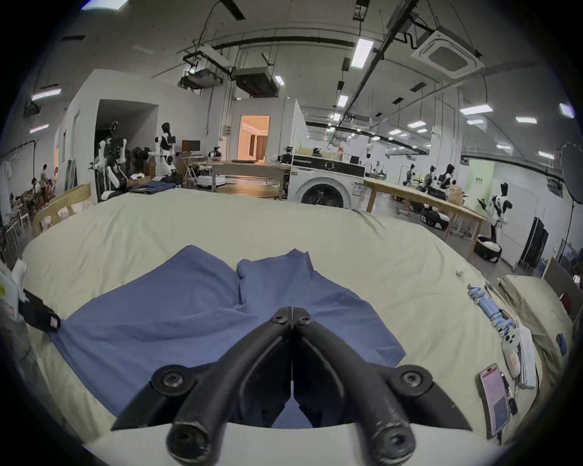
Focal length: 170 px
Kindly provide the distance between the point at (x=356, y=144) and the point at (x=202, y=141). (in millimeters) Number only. 6451
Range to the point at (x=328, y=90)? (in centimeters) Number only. 657.1
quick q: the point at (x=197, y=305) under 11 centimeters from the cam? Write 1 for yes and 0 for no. 0
